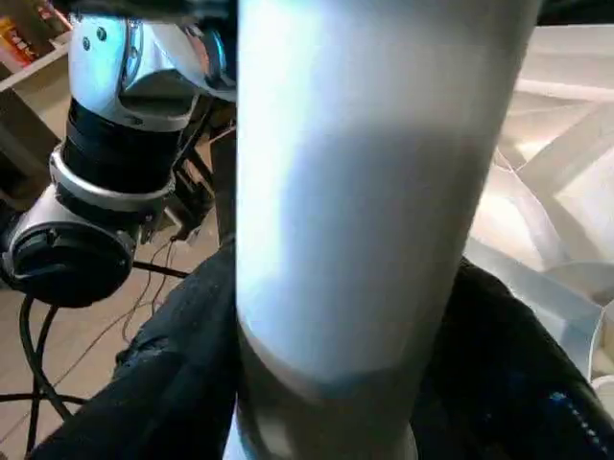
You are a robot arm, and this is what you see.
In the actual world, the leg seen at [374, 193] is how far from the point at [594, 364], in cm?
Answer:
Roughly 23.2 centimeters.
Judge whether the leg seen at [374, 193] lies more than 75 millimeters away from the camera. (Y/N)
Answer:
N.
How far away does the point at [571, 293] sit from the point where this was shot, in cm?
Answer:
Looks like 22.9 centimeters.
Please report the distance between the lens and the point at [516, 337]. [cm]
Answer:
Estimated at 6.6 centimeters.
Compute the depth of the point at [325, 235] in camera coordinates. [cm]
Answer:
The depth is 5.6 centimeters.
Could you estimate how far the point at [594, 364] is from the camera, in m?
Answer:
0.210 meters, roughly.
